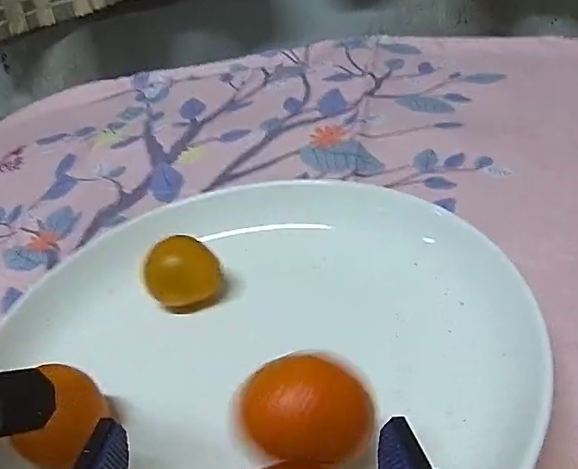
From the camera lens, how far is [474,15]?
894mm

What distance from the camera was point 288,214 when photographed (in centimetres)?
30.1

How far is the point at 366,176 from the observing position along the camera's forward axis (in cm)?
34.7

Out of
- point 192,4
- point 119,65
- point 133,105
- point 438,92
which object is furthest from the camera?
point 119,65

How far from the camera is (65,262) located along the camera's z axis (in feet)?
0.92

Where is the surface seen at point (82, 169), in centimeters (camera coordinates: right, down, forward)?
(-18.2, -6.1, 44.6)

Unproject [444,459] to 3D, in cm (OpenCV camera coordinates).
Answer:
(5.8, 8.0, 17.4)

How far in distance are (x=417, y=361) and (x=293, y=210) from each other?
0.12 meters

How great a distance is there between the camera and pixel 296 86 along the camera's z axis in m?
0.48

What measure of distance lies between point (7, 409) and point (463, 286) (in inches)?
7.45

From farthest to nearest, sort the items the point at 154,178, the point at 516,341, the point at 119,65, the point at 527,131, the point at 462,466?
the point at 119,65 → the point at 154,178 → the point at 527,131 → the point at 516,341 → the point at 462,466

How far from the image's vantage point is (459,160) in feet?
1.15

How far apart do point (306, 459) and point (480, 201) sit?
0.697 feet

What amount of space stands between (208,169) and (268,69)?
0.20m

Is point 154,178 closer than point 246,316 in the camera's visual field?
No

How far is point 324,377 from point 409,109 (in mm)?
311

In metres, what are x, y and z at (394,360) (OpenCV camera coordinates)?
(0.046, 0.053, 0.221)

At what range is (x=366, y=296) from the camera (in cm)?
25.4

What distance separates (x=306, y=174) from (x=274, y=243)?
0.286ft

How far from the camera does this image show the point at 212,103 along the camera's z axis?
1.632 ft

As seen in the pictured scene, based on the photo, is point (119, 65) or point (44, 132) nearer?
point (44, 132)

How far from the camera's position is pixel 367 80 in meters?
0.47
